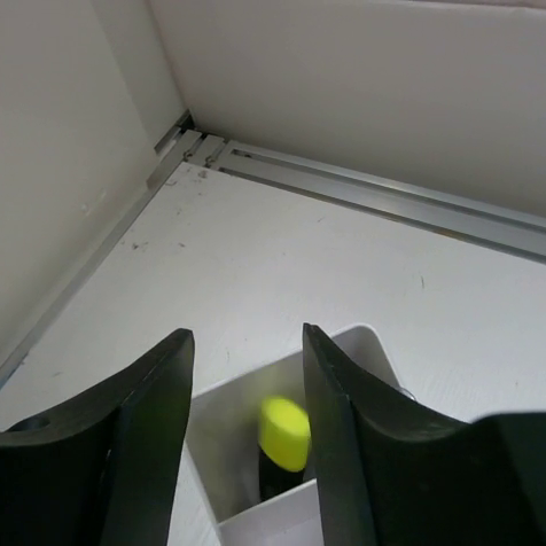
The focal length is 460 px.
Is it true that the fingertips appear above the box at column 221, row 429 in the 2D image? Yes.
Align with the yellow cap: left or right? The answer is right.
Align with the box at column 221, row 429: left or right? The answer is left.
